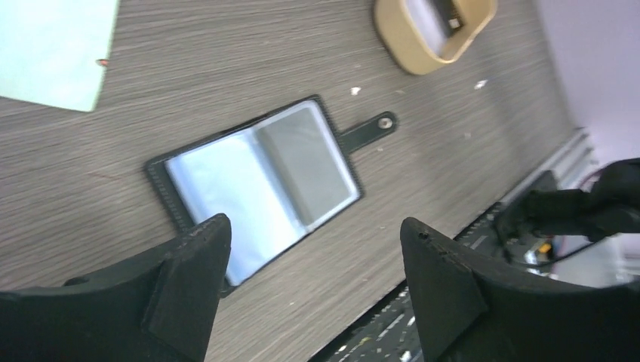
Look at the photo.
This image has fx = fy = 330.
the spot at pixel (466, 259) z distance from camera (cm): 9.0
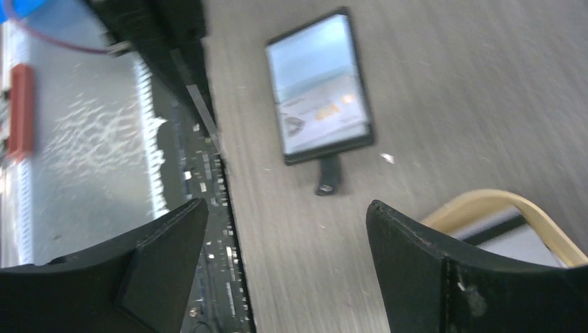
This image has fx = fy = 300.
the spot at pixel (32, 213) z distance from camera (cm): 57.5
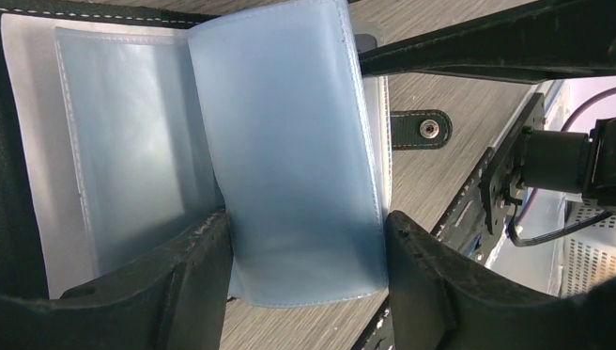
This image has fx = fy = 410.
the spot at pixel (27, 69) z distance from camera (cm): 10.0
